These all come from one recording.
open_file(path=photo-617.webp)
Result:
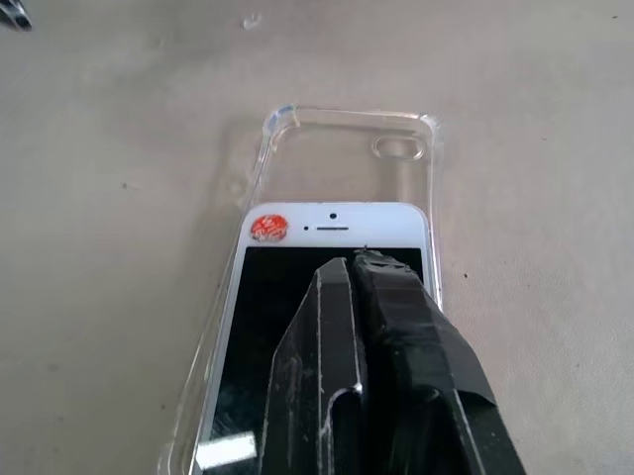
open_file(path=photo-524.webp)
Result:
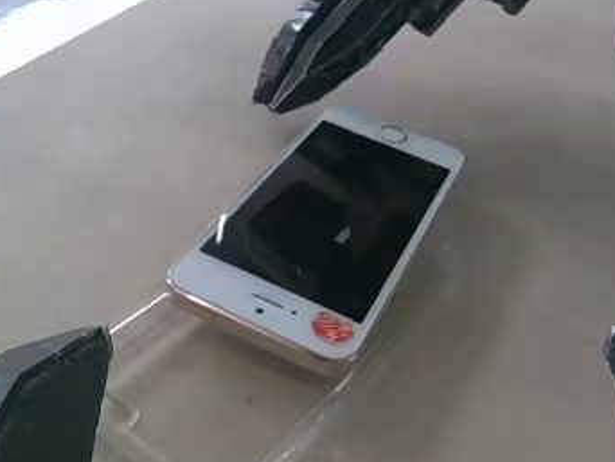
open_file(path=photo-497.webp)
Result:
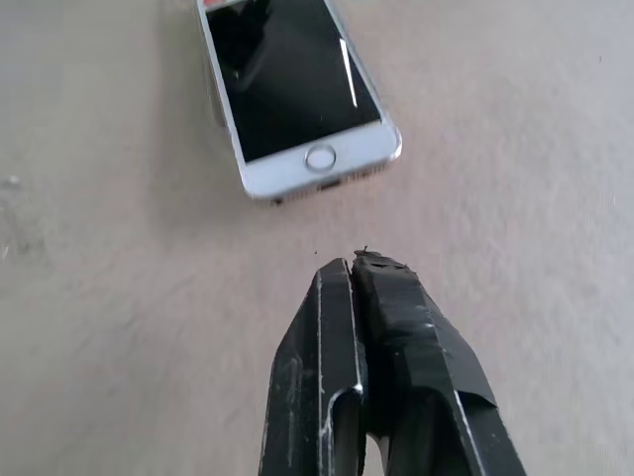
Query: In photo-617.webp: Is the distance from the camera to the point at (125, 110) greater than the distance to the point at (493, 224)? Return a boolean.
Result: True
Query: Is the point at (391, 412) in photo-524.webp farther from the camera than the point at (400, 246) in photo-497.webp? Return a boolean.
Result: True
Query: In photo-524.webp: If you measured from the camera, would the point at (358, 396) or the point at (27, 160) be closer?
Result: The point at (358, 396)
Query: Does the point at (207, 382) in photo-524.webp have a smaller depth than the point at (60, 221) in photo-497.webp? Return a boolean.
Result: False
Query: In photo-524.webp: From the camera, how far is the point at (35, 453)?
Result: 2.8 inches
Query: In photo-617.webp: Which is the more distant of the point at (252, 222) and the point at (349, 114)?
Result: The point at (349, 114)
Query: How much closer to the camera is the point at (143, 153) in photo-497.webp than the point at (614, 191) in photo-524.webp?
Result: 4.9 inches
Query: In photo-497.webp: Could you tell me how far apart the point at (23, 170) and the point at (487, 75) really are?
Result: 8.0 inches
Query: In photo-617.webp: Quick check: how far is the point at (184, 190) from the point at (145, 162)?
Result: 0.9 inches
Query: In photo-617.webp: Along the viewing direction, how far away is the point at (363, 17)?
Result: 6.8 inches
